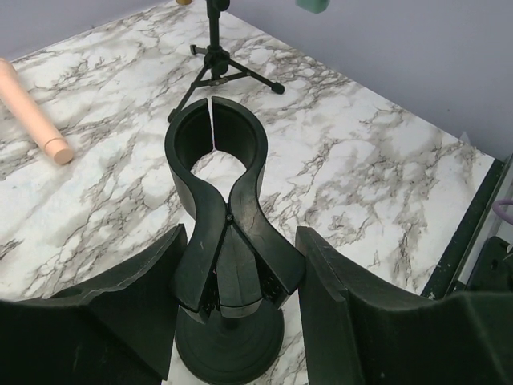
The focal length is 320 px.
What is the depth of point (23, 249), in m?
0.346
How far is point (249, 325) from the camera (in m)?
0.313
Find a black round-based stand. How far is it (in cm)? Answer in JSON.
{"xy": [227, 350], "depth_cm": 29.8}
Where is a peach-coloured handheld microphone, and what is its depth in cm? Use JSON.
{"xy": [20, 103], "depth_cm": 42.7}
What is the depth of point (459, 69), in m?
0.493
